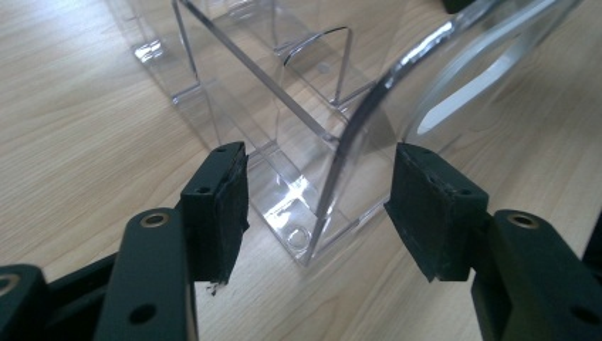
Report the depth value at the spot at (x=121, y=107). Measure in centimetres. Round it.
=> 23 cm
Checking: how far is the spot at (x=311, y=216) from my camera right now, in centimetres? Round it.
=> 20 cm
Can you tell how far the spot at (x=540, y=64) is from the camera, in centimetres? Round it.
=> 29 cm
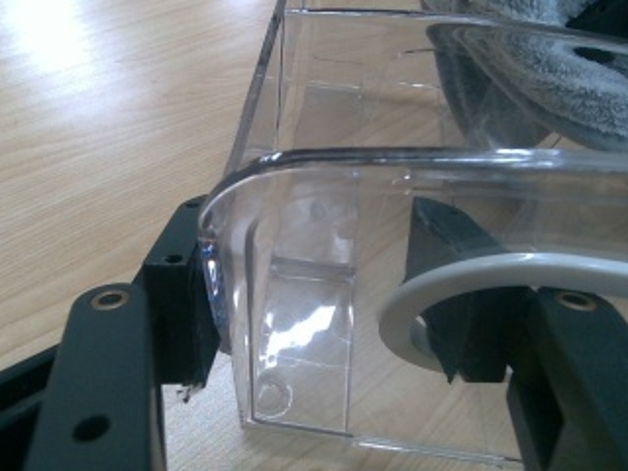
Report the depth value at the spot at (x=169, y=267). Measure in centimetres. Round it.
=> 8 cm
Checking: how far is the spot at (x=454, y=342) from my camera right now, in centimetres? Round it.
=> 9 cm
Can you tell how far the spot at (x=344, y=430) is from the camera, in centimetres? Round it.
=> 17 cm
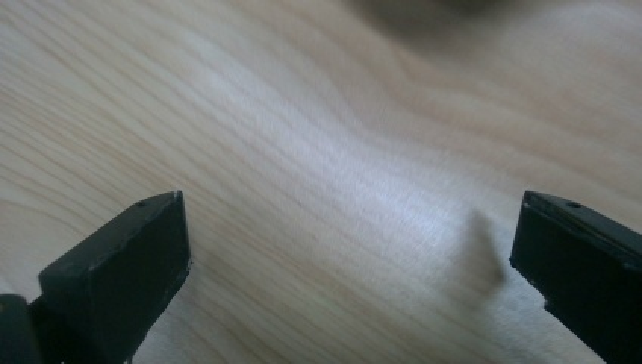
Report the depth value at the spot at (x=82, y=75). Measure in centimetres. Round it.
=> 12 cm
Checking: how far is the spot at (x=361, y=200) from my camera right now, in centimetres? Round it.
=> 11 cm
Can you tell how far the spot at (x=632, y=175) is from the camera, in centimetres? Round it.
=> 11 cm
